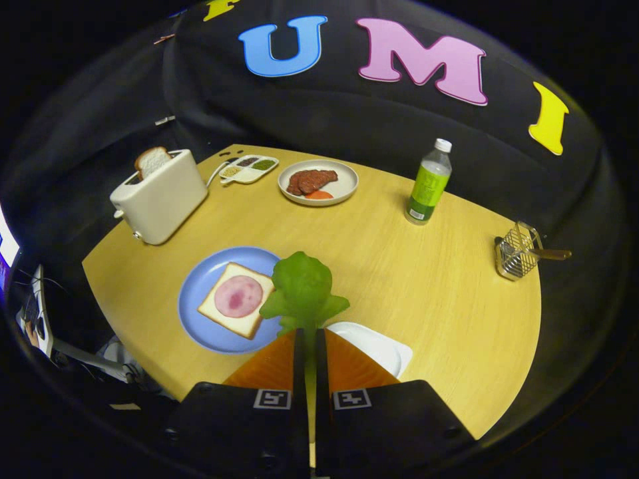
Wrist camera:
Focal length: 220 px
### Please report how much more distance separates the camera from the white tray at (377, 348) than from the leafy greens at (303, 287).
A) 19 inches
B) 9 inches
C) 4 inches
C)

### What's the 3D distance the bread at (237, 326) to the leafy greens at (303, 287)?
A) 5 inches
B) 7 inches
B)

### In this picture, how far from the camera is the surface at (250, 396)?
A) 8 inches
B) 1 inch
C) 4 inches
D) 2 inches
D)

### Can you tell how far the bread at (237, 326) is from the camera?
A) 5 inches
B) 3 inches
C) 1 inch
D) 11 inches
D)

